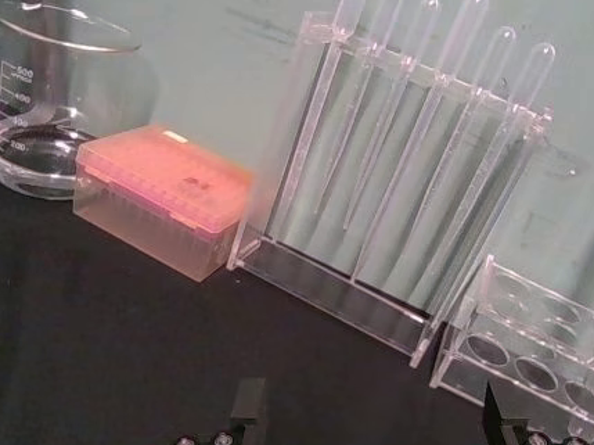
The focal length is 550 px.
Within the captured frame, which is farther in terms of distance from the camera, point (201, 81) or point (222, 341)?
point (201, 81)

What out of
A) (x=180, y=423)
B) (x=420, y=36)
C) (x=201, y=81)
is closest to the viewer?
(x=180, y=423)

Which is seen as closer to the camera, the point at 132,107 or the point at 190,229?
the point at 190,229

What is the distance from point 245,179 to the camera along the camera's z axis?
41.9 cm

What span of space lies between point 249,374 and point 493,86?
239mm

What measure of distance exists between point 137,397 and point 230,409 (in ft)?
0.156

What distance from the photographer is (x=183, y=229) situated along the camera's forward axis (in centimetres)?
36.7

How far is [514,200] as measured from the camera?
374 mm

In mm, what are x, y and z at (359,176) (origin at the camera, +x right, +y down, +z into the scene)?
(48, -35, 411)

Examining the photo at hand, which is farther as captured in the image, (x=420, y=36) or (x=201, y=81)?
(x=201, y=81)

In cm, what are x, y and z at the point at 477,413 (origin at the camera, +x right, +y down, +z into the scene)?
(11.7, 12.4, 34.3)

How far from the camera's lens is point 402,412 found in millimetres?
327

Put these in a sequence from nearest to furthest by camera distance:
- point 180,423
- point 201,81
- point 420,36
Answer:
1. point 180,423
2. point 420,36
3. point 201,81

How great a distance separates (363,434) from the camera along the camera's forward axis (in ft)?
0.995

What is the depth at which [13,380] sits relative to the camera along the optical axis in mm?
274

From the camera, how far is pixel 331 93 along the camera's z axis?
0.395 metres

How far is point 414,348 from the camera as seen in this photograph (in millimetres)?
383

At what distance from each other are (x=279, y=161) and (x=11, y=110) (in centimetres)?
18.2

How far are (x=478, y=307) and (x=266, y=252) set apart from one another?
0.557 feet

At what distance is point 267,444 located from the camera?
282 mm

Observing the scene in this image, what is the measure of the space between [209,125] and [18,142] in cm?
13.5

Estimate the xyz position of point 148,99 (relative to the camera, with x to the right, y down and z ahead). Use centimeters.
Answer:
(-12.1, -10.2, 46.2)

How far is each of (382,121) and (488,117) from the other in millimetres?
74
